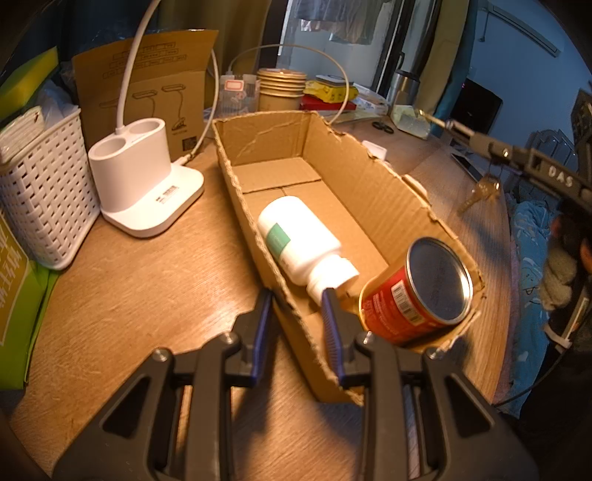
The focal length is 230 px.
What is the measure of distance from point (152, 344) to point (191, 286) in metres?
0.053

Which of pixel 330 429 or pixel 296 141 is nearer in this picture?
pixel 330 429

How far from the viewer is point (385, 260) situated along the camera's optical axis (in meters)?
0.196

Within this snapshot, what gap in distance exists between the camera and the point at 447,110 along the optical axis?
83.8 centimetres

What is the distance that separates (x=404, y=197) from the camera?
0.168 metres

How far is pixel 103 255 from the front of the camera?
14.8cm

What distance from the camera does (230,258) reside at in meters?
0.175

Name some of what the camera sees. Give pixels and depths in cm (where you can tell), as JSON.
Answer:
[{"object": "open cardboard box", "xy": [370, 192], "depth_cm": 20.0}, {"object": "white bottle", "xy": [296, 237], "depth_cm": 14.4}, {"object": "white basket", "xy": [41, 192]}, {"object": "red can", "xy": [414, 296], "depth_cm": 9.8}]

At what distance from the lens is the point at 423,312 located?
96 mm

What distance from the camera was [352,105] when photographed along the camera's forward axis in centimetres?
48.2

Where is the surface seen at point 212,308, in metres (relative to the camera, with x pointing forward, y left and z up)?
(0.145, 0.056, -0.048)

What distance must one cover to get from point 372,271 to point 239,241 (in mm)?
116

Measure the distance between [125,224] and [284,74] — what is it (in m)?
0.260

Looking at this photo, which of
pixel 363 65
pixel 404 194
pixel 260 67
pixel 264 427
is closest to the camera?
pixel 264 427

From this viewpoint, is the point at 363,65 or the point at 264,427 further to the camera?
the point at 363,65

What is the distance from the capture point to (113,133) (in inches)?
5.93

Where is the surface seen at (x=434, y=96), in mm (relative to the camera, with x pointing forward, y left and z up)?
(840, -736, 747)

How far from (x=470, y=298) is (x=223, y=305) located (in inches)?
6.33
